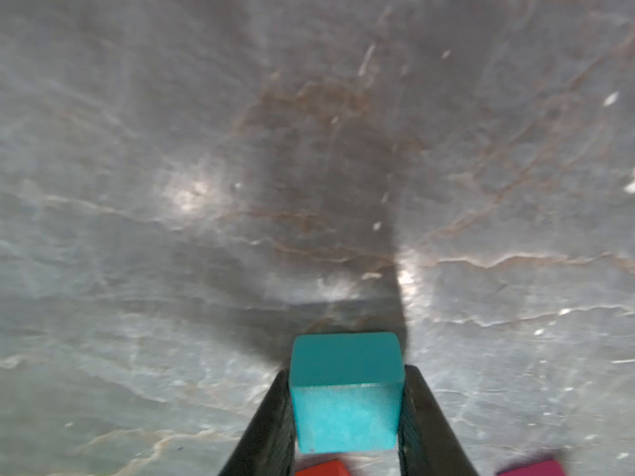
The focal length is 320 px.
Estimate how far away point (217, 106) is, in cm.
6.0
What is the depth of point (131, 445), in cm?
10.9
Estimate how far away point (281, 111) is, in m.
0.061
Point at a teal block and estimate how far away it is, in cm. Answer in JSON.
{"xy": [347, 371], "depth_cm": 8.1}
